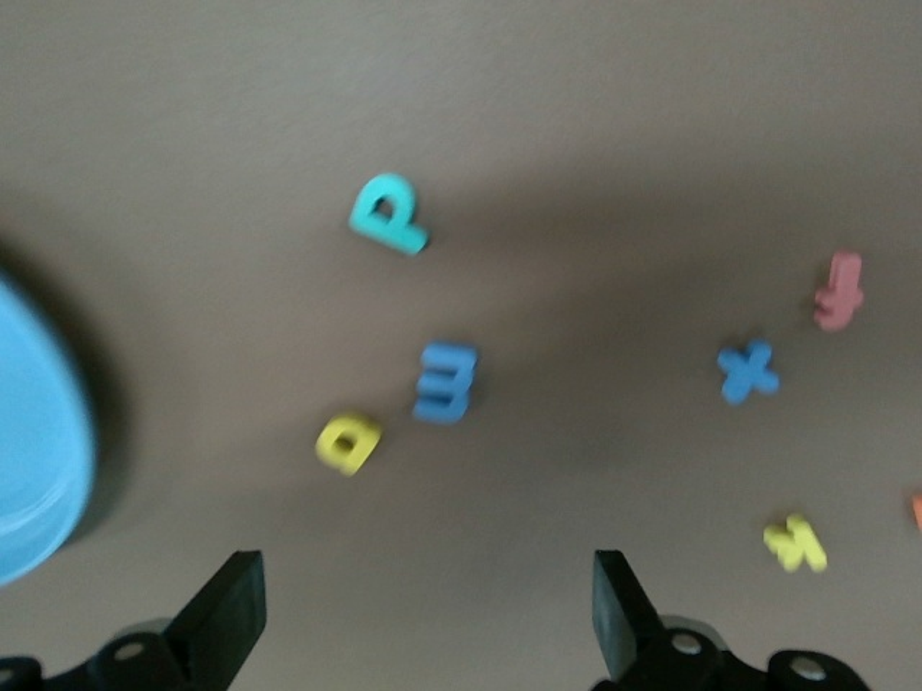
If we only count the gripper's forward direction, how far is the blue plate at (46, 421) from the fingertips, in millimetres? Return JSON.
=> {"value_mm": 87}
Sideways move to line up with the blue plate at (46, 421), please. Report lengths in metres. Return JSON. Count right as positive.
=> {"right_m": -0.179}
